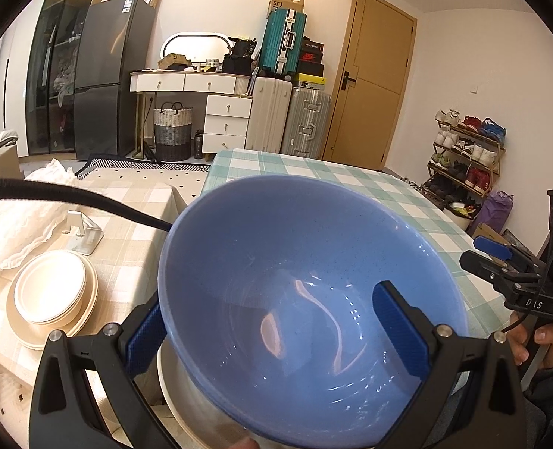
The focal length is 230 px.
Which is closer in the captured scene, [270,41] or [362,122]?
[270,41]

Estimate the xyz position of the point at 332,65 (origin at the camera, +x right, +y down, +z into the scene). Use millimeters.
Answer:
(685, -1926, 2248)

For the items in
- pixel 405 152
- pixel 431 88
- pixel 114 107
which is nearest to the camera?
pixel 114 107

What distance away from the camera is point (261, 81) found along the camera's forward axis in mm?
1809

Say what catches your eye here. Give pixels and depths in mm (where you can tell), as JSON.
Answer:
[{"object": "metal stand", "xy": [82, 235], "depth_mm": 361}, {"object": "black cable", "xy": [78, 201]}, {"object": "beige checked table", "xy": [131, 250], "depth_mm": 438}, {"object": "cream plate", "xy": [194, 403]}, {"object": "top blue bowl", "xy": [306, 287]}]

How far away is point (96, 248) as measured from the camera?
0.405 metres

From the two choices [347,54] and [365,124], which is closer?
[347,54]

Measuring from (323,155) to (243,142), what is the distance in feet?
4.189

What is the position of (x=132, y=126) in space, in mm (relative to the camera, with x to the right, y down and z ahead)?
(-1552, -1036, 1949)

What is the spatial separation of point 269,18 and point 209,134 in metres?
1.372

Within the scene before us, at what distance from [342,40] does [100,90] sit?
2780mm

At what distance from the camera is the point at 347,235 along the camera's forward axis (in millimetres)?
181

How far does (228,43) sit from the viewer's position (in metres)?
1.772

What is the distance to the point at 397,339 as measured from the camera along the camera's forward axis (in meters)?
0.088

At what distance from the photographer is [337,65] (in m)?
2.250

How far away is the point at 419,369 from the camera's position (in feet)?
0.214

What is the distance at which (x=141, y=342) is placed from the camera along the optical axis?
7.1 centimetres

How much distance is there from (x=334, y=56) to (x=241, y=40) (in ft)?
3.997
